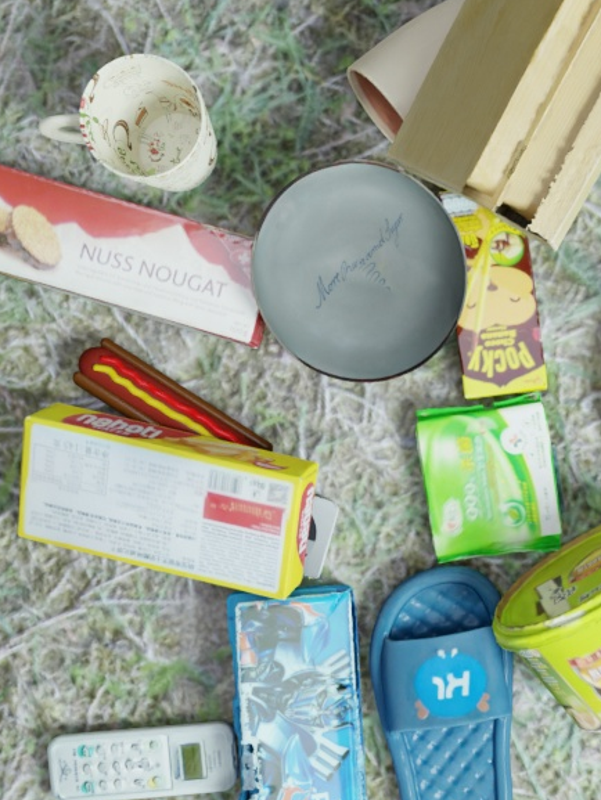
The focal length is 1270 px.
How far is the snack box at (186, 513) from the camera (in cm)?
88.0
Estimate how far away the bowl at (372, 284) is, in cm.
88.5
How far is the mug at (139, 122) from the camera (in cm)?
86.9
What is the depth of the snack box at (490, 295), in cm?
90.9
